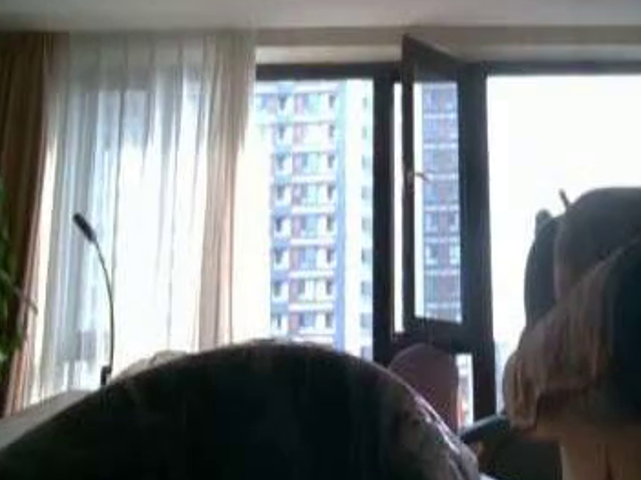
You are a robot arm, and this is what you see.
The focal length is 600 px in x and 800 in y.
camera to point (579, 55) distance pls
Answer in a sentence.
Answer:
From where the picture was taken, point (579, 55) is about 373 cm away.
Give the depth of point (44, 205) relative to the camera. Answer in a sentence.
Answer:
Point (44, 205) is at a depth of 381 cm.
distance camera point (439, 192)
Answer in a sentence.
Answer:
The camera depth at point (439, 192) is 368 cm.
